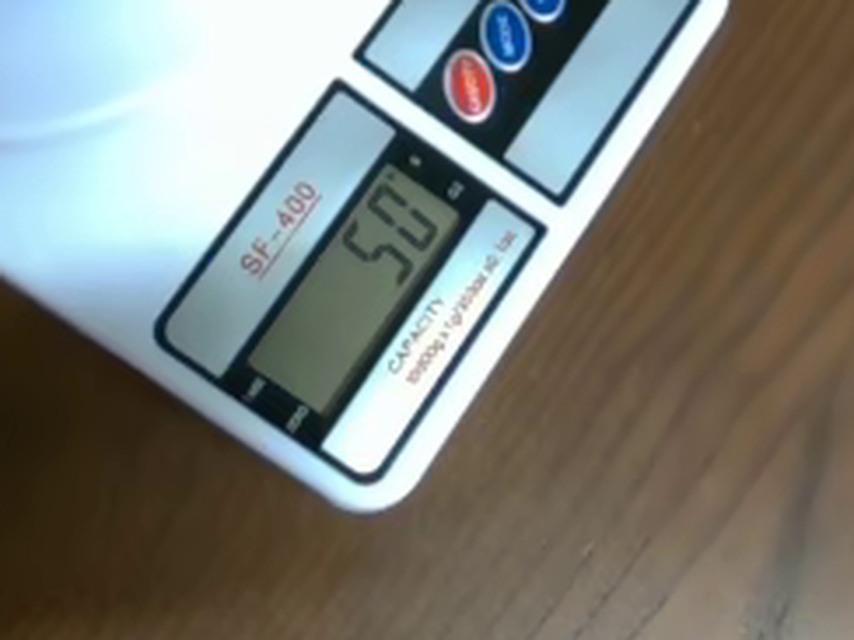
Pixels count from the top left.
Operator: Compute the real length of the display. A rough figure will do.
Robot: 5 centimetres
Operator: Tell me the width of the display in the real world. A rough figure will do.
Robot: 2 centimetres
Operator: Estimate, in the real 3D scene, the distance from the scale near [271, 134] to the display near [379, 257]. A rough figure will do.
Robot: 3 centimetres
